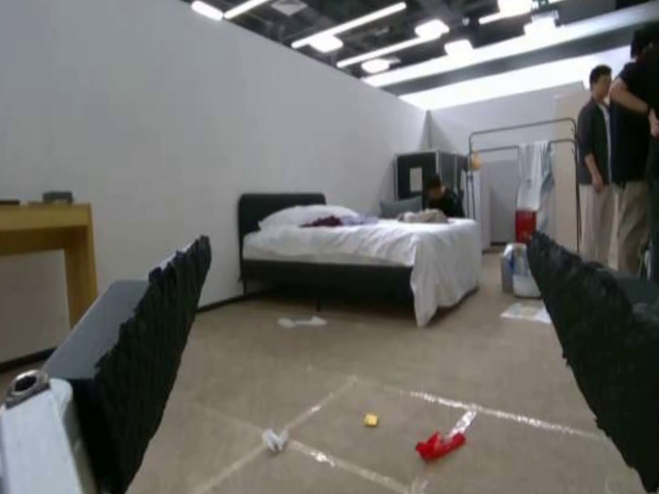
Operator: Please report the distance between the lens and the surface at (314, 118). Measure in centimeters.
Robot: 492.3 centimeters
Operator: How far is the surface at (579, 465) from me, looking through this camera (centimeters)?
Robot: 126.0 centimeters
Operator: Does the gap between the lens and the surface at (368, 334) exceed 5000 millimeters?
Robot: nope
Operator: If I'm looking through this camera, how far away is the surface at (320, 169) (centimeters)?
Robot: 501.3 centimeters
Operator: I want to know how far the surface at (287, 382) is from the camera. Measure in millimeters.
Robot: 2041 millimeters
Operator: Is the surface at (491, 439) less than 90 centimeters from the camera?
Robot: nope
